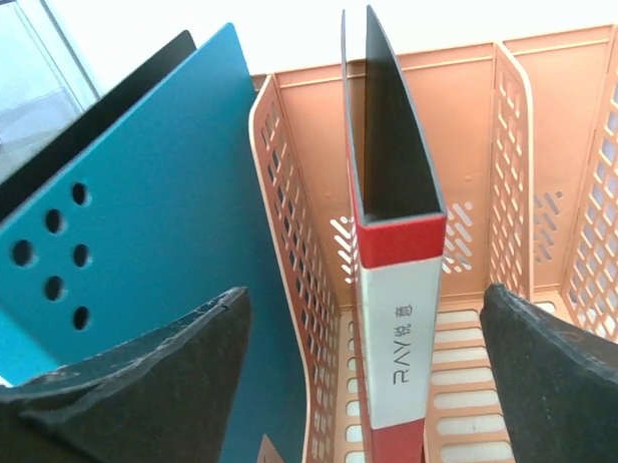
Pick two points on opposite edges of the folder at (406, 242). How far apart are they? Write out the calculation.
Physical size ~ 2.2 cm
Edge pixels: (357, 245), (444, 240)
Apparent size = sqrt((444 - 357)**2 + (245 - 240)**2) = 87 px
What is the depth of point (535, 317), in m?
0.109
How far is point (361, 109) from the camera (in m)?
0.313
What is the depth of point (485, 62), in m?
0.305
